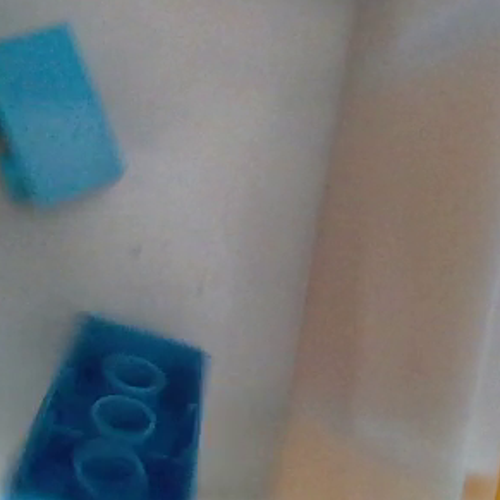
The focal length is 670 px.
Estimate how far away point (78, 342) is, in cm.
16.1
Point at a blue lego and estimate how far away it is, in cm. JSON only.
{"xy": [30, 93], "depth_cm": 13.8}
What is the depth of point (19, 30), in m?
0.16
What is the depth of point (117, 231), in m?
0.17
